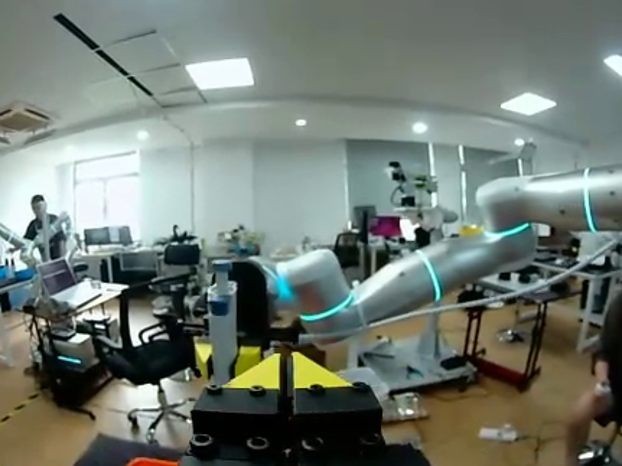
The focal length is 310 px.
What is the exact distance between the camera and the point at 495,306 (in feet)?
11.655

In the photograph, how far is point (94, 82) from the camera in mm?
2172

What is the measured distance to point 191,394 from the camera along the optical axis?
1797 mm

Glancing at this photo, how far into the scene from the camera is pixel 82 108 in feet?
8.729

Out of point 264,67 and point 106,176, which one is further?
point 106,176

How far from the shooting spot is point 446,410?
158.6 centimetres

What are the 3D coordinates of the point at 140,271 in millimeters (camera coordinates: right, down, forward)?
(-2841, 648, 4550)

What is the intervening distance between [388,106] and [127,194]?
454.2cm

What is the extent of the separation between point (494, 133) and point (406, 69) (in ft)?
8.774

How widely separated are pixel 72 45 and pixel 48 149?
299.4 centimetres

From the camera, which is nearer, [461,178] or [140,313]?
[140,313]

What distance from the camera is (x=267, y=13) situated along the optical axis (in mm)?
1750

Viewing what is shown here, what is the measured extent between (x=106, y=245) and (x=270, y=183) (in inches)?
127.53

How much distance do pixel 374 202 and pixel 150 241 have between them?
393.8 centimetres

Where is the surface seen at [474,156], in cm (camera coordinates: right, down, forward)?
(329.9, -153.7, 542.1)

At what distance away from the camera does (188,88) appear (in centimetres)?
285.5

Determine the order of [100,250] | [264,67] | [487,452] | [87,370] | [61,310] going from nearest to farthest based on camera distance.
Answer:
[487,452] → [61,310] → [87,370] → [264,67] → [100,250]

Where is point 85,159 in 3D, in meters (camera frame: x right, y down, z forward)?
(-4.243, -1.457, 4.571)

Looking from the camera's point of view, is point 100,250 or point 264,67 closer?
point 264,67

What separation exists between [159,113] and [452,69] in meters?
3.359

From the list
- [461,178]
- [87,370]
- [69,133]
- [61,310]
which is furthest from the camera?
[461,178]

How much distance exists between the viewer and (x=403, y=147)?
5356mm

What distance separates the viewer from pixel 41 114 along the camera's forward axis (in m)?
2.375
